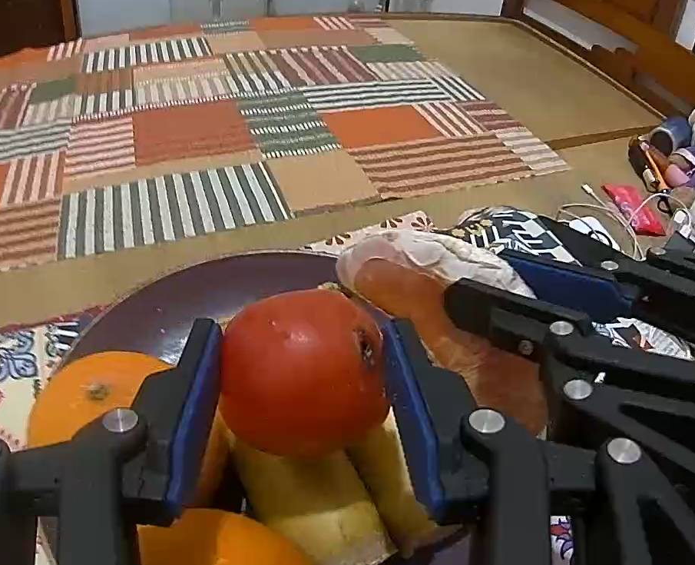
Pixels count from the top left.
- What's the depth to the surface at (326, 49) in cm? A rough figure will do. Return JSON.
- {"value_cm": 97}
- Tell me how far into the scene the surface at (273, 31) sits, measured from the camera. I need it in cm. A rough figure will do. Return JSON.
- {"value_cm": 102}
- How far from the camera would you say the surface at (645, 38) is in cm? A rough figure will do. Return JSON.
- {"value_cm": 100}
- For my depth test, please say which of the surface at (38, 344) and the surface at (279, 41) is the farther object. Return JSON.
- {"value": "surface at (279, 41)"}
